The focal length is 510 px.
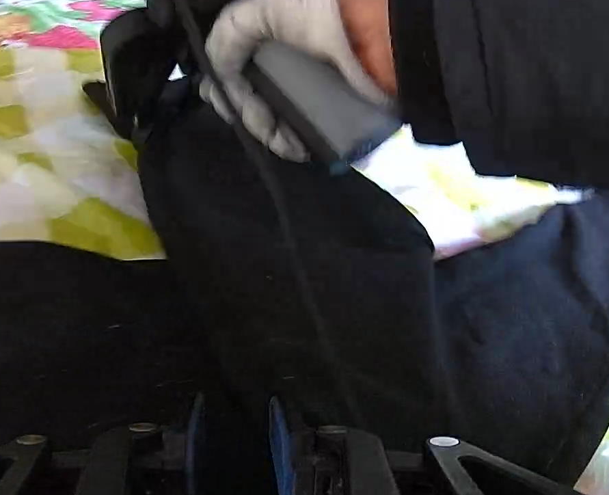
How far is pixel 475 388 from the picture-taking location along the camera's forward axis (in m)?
0.227

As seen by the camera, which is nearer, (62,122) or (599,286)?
(599,286)

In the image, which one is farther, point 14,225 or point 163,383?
point 14,225

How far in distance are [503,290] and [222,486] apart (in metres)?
0.216

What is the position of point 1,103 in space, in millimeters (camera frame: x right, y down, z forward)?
(-273, -139, 398)

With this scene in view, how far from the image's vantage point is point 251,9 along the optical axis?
218mm

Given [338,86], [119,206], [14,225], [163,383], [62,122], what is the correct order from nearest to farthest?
1. [163,383]
2. [338,86]
3. [14,225]
4. [119,206]
5. [62,122]

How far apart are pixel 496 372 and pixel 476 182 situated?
0.812 feet

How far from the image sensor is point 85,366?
19.3 centimetres

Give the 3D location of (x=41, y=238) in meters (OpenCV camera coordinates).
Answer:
(-0.142, -0.006, 0.253)

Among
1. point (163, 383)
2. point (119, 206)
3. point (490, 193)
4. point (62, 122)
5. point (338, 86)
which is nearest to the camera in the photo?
point (163, 383)

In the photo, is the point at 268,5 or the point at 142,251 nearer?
the point at 268,5

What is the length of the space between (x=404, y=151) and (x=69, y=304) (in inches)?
12.81

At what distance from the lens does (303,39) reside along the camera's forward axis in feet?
0.692

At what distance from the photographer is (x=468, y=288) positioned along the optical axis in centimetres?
29.4

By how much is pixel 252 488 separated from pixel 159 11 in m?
0.235

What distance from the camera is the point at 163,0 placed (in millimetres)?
242

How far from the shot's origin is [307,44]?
0.212m

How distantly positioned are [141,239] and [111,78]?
10.3cm

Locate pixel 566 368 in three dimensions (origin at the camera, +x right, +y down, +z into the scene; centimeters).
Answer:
(14.9, 6.3, 25.4)

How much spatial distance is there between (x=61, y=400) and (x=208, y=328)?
68mm

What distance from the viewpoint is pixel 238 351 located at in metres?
0.193

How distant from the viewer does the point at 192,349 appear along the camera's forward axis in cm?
20.9
